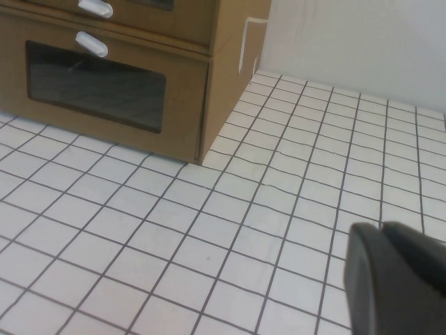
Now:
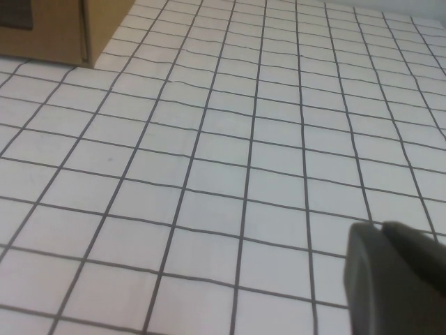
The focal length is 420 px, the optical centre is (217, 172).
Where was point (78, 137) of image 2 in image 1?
[185, 233]
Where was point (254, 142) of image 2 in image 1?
[332, 257]
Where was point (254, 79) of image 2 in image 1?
[338, 188]
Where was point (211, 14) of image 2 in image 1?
[305, 114]
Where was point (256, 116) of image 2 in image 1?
[336, 230]
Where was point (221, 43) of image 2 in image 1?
[311, 147]
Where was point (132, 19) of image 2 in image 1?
[236, 116]
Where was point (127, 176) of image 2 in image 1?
[220, 277]
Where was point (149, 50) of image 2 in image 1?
[248, 150]
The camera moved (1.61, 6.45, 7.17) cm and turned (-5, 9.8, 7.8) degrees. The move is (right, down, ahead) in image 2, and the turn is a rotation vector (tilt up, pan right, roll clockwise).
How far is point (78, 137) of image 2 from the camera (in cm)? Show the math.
Same point in image 1: (185, 233)
Lens distortion: small
Without the rotation = (185, 233) rotated by (5, -9.8, -7.8) degrees = (118, 206)
Disparity in y = 206 - 137 = 69 px
Pixels from centre = 206 - 172 = 34 px
Depth = (focal length * move down - pixels from centre * move ahead) / disparity = (420 * 6.45 - 34 * 7.17) / 69 = (2709 - 243.78) / 69 = 2465.22 / 69 = 35.7 cm
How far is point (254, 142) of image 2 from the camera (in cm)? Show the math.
Same point in image 1: (332, 257)
Lens distortion: small
Without the rotation = (332, 257) rotated by (5, -9.8, -7.8) degrees = (264, 206)
Disparity in y = 206 - 142 = 64 px
Pixels from centre = 206 - 172 = 34 px
Depth = (focal length * move down - pixels from centre * move ahead) / disparity = (420 * 6.45 - 34 * 7.17) / 64 = (2709 - 243.78) / 64 = 2465.22 / 64 = 38.5 cm
